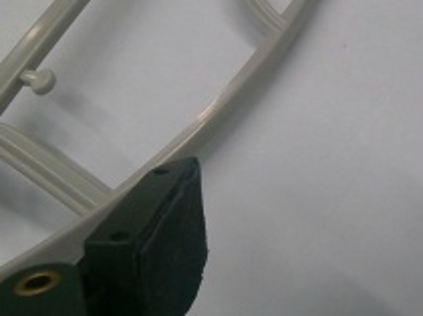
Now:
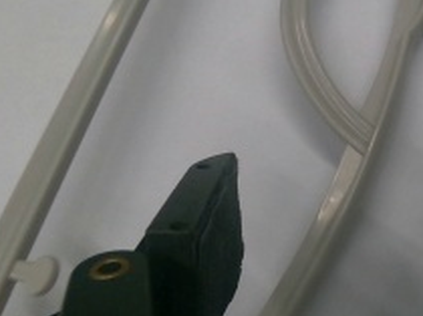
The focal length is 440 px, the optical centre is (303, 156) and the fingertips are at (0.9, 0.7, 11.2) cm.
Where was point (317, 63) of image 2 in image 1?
out of view
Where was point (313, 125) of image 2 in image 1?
[247, 27]
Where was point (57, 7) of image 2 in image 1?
out of view
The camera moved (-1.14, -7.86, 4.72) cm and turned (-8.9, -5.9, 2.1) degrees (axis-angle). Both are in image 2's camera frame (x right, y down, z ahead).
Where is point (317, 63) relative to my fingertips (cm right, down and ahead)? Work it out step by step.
Same point in image 1: out of view, so can't triangulate
Depth ≈ 15.0 cm
Right of the camera = (x - centre x) × depth / focal length = (317 - 303) × 15.0 / 440 = 0.5 cm
Down from the camera = (y - centre y) × depth / focal length = (63 - 156) × 15.0 / 440 = -3.2 cm
From the fingertips = (right, down, depth) - fingertips = (0.5, -3.2, 15.0) - (0.9, 0.7, 11.2) = (-0.4, -3.9, 3.8) cm
Is that point where the fingertips would close? no
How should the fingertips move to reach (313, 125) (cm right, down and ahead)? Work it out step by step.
Same point in image 1: (247, 27)
Lens distortion: small
With the camera's turn undone = (247, 27) rotated by (8.9, 5.9, -2.1) degrees = (284, -48)
Parallax in y = -48 - 125 = -173 px
Pixels from centre = -48 - 156 = -204 px
Depth = (focal length × move down - pixels from centre × move ahead) / parallax = (440 × (-7.86) - (-204) × 4.72) / (-173) = (-3458.4 - (-962.88)) / (-173) = -2495.52 / (-173) = 14.4 cm
Right of the camera = (x - centre x) × depth / focal length = (313 - 303) × 14.4 / 440 = 0.3 cm
Down from the camera = (y - centre y) × depth / focal length = (125 - 156) × 14.4 / 440 = -1.0 cm
From the fingertips = (right, down, depth) - fingertips = (0.3, -1.0, 14.4) - (0.9, 0.7, 11.2) = (-0.6, -1.7, 3.2) cm
Is that point where the fingertips would close? no
